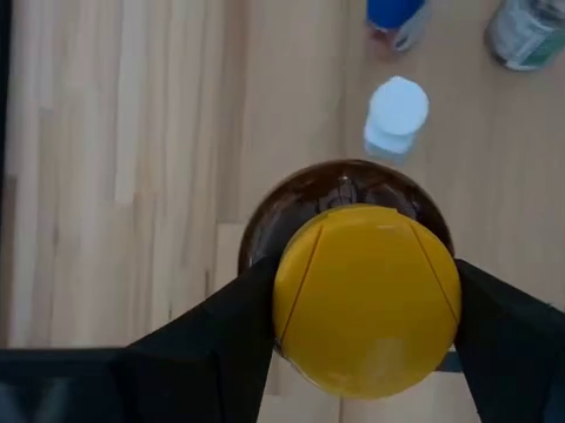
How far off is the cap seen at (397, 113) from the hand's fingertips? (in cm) Approximately 18.0 cm.
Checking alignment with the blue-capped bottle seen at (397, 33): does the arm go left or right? Right, judging by the image.
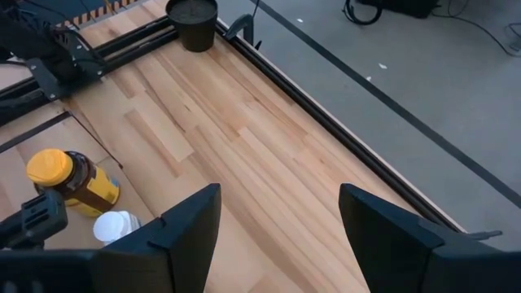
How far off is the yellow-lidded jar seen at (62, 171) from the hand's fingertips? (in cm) Approximately 34.4 cm.
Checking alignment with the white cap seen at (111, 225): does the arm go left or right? Left, judging by the image.
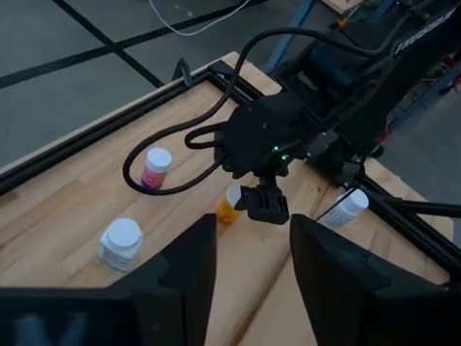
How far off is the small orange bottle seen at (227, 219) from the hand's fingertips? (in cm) Approximately 44.2 cm.
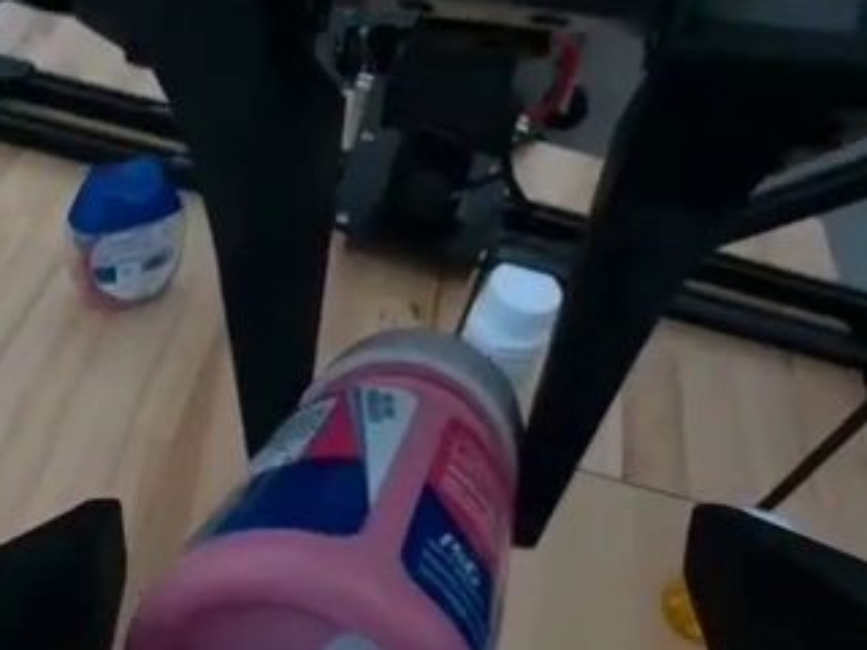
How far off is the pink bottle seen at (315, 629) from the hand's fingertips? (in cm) Approximately 3.0 cm.
